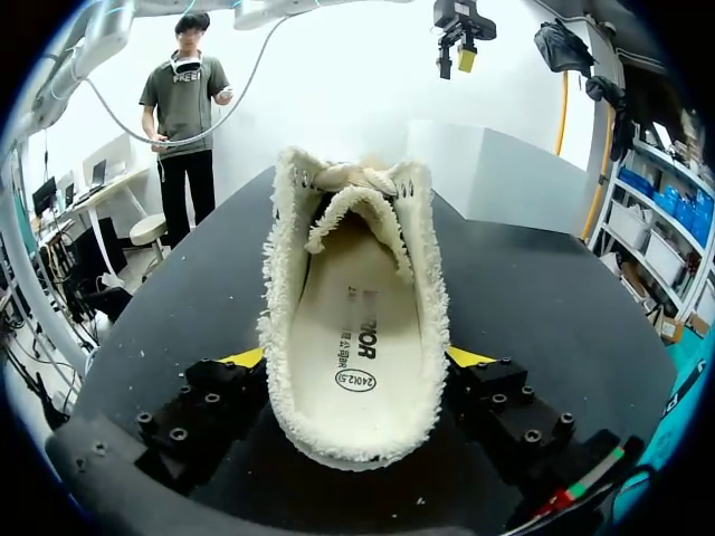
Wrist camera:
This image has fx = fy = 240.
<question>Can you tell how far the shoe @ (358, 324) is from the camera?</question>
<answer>12 centimetres</answer>
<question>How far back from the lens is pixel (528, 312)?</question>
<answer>16 centimetres</answer>
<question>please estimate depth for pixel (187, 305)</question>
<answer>15 centimetres</answer>
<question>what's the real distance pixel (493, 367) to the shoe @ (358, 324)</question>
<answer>7 centimetres</answer>
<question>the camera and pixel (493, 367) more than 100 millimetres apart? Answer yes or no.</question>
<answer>no</answer>
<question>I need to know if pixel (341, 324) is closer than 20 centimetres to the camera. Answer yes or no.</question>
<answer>yes</answer>
